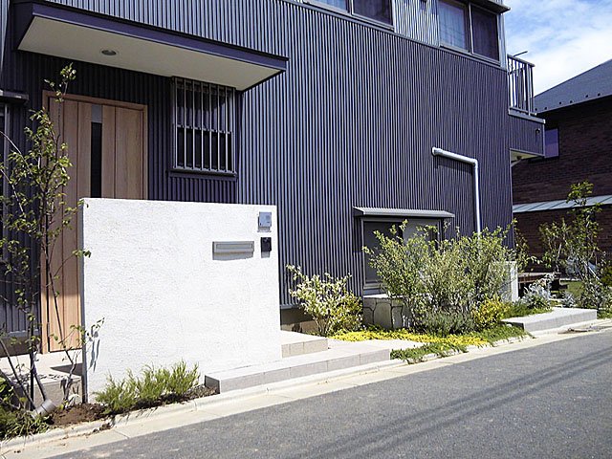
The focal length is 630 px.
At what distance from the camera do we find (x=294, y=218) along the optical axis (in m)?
10.4

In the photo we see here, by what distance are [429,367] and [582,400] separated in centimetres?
236

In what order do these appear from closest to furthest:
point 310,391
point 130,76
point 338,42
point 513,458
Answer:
point 513,458, point 310,391, point 130,76, point 338,42

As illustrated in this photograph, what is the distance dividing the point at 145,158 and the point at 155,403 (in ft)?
12.4

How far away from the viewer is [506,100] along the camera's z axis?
14969 mm

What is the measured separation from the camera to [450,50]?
1374cm

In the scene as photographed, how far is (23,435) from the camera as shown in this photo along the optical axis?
521cm

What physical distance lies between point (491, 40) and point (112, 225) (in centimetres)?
1165

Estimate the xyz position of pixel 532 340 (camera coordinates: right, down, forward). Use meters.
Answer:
(3.77, 1.86, 10.43)

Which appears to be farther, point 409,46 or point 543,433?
point 409,46

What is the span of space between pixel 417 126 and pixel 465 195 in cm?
209

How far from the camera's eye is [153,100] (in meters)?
8.79

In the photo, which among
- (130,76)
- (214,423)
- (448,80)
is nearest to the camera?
(214,423)

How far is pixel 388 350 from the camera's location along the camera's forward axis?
842 cm

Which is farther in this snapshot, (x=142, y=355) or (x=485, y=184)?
(x=485, y=184)

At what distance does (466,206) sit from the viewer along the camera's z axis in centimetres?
1379

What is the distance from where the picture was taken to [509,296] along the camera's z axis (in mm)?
13078

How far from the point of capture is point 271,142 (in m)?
10.2

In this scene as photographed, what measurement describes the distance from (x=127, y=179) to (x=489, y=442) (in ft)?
19.0

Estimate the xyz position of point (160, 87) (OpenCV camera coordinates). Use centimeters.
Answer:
(-207, -201, 887)

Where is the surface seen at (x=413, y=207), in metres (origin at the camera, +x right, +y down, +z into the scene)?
(2.14, -0.45, 12.45)

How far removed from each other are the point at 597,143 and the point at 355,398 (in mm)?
18837

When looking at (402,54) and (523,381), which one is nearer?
(523,381)
